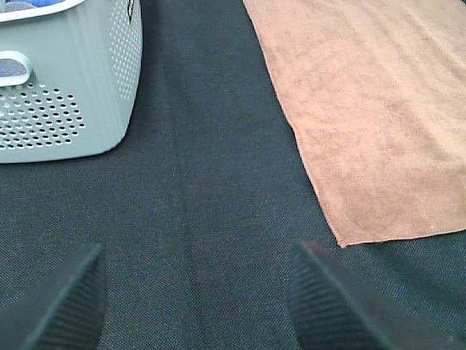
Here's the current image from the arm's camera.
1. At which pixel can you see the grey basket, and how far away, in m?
[39, 91], 0.37 m
